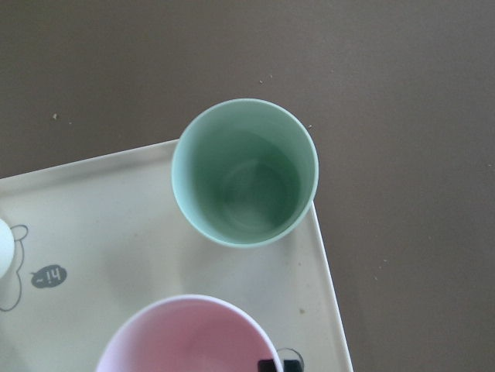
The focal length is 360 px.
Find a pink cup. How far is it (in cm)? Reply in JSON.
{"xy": [188, 332], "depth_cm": 20.6}
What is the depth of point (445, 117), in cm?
25.9
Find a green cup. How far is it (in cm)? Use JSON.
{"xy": [244, 163], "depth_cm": 25.8}
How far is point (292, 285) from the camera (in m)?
0.248
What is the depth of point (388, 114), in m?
0.264
